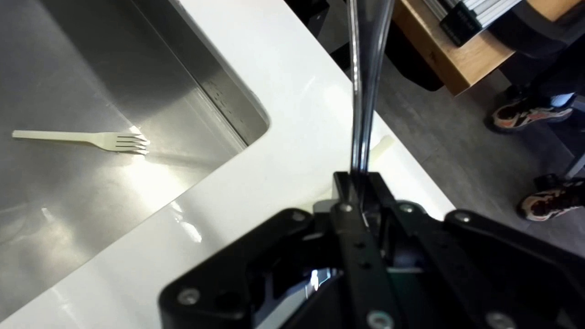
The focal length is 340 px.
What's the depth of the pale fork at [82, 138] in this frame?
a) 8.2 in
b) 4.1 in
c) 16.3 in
c)
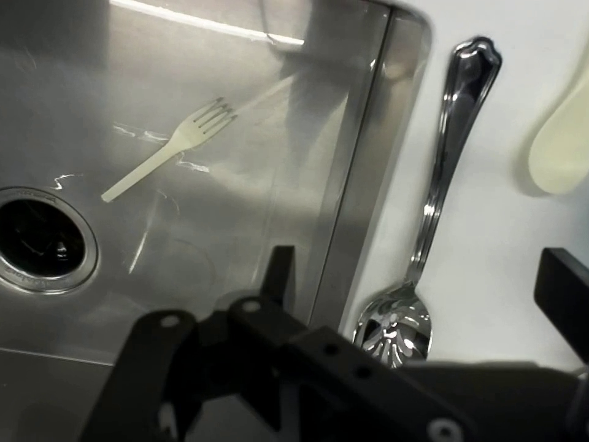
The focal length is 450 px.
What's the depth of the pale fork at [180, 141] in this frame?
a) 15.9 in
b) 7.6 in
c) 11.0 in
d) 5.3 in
a)
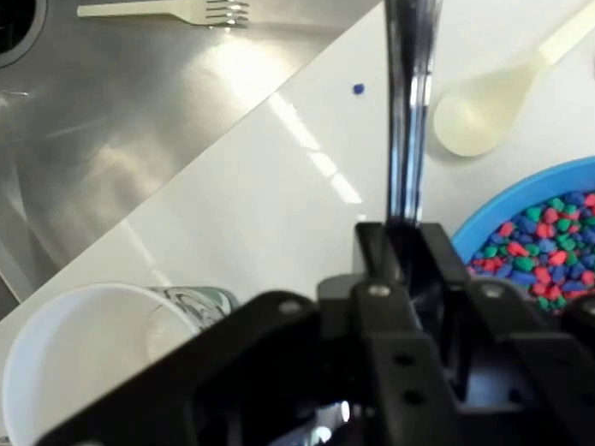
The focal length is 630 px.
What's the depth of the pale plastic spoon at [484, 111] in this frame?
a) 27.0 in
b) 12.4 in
b)
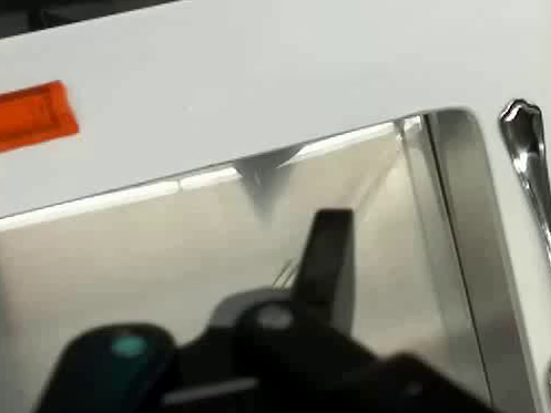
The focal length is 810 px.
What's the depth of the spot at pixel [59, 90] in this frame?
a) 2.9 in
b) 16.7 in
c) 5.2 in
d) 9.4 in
b)
